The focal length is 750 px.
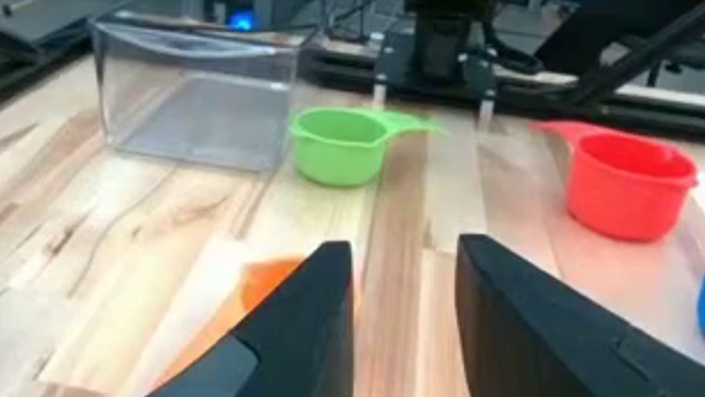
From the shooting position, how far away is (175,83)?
538 millimetres

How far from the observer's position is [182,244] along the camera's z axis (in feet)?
1.499

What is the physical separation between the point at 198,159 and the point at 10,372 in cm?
25.4

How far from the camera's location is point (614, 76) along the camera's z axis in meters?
0.739

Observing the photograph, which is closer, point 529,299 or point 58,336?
point 529,299

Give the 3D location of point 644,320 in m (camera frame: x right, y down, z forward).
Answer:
(0.171, 0.071, 0.446)

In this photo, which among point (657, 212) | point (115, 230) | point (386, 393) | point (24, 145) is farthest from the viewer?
point (24, 145)

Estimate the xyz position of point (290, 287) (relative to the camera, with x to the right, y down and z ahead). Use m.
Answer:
(-0.007, 0.010, 0.088)

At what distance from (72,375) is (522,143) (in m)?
0.470

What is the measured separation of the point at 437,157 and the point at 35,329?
0.367 m

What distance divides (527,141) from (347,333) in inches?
25.24

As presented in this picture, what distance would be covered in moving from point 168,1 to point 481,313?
638 mm

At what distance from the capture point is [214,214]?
1.624 feet

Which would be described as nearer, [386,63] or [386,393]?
[386,393]

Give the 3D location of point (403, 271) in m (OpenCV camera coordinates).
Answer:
(0.031, 0.044, 0.463)

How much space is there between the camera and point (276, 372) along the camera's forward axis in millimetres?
67

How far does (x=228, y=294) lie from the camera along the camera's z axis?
1.365ft

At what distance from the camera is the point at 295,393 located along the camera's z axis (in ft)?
0.208

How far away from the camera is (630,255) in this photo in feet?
1.705

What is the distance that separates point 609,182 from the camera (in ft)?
1.703

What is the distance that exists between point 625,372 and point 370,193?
48.8 centimetres

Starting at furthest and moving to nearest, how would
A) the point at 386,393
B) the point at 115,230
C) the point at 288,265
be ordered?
the point at 115,230 → the point at 288,265 → the point at 386,393
